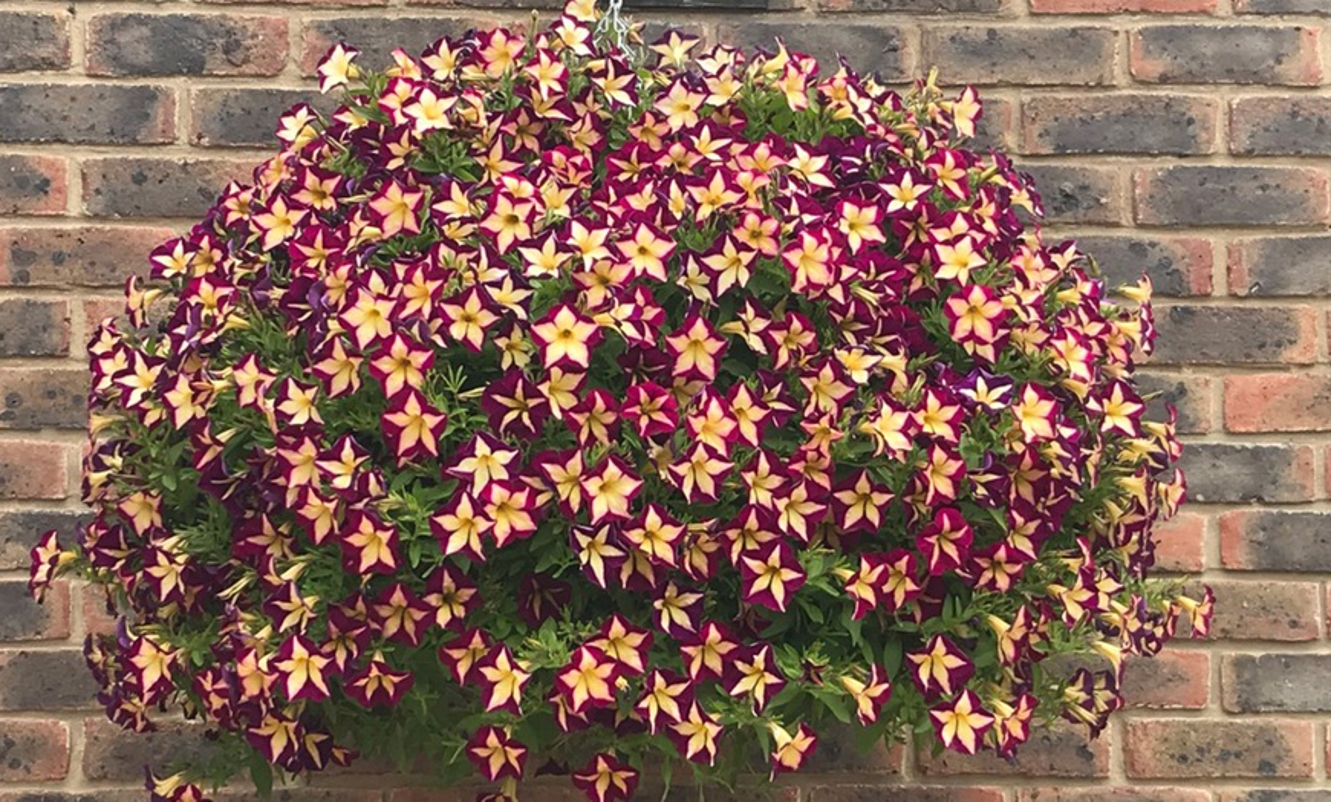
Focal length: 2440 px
Q1. what length is the dark brown brick seen at (185, 45)
I need it in m. Leave out the unit.
A1. 0.22

